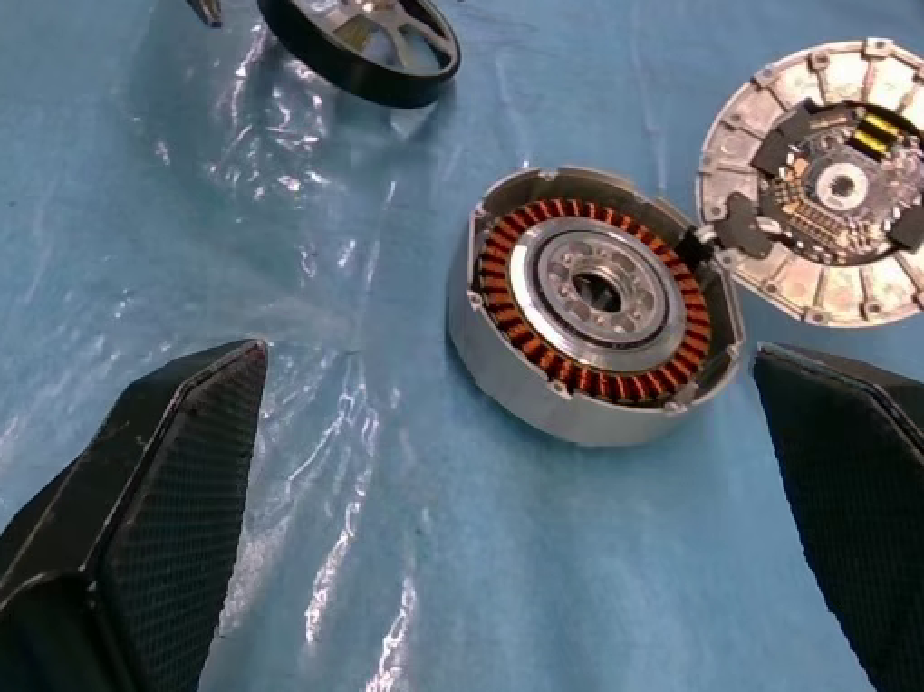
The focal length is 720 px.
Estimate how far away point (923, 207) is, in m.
0.224
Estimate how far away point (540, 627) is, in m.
0.188
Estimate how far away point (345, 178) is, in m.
0.261
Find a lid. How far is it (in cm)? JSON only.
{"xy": [856, 174], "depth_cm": 23.1}
